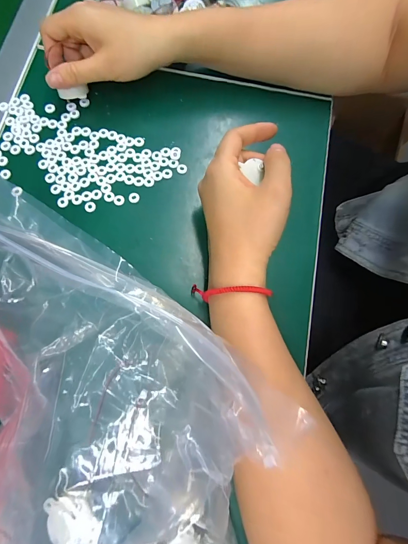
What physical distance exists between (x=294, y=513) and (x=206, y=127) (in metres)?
0.33

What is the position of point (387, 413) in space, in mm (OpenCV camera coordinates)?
(140, 108, 256)

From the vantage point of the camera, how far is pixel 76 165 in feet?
0.96

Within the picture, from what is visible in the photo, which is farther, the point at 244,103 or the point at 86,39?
the point at 244,103

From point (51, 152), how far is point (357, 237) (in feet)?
1.22

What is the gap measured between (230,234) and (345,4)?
24.6 cm

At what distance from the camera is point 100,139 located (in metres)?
0.30

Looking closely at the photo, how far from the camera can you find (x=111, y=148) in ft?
0.99

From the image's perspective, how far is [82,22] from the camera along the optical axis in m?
0.25

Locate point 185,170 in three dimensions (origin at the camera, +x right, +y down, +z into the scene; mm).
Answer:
(-21, -108, 305)

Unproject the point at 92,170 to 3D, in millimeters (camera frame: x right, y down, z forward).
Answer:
(-119, -107, 294)

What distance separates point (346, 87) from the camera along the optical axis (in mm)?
317

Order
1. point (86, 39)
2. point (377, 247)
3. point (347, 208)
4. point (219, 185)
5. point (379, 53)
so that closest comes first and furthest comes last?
point (219, 185) < point (86, 39) < point (379, 53) < point (377, 247) < point (347, 208)

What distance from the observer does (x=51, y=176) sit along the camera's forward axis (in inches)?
11.36

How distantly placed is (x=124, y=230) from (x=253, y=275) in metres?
0.14

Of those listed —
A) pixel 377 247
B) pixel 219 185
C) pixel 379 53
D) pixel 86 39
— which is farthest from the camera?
pixel 377 247

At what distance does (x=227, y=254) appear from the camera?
0.760 feet

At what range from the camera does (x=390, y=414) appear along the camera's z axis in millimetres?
252

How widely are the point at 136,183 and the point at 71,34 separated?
0.495 feet

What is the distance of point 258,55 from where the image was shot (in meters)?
0.29

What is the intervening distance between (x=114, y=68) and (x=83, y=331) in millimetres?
251

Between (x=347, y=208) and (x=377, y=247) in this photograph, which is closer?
(x=377, y=247)

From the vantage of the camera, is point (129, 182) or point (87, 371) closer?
point (87, 371)
